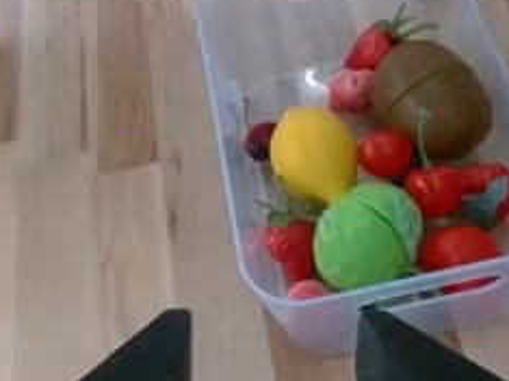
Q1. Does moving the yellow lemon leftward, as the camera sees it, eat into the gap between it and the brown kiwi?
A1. No

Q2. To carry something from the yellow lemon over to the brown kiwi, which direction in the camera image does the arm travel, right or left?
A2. Right

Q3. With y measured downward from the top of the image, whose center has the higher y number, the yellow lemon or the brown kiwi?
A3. The yellow lemon

